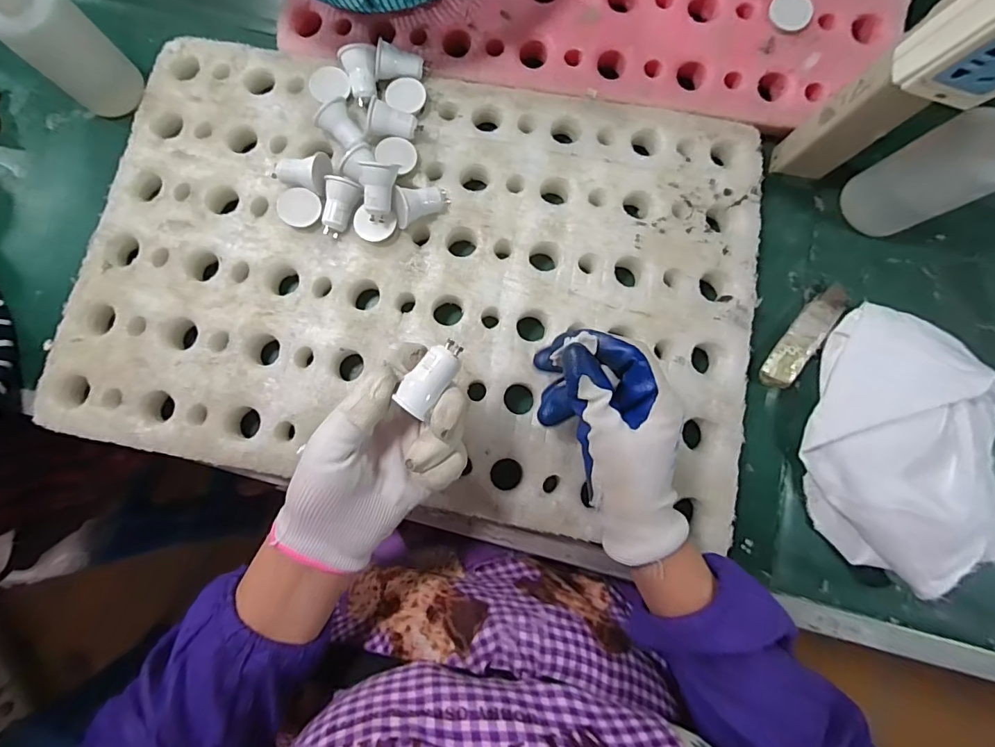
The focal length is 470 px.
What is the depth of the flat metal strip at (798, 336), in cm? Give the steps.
Opposite edges: (842, 287), (768, 386)
Actual size ≈ 10.7 cm
Apparent size = sqrt((842 - 768)^2 + (386 - 287)^2) = 124 px
Depth = focal length * actual size / apparent size = 470 * 10.7 / 124 = 40.6 cm
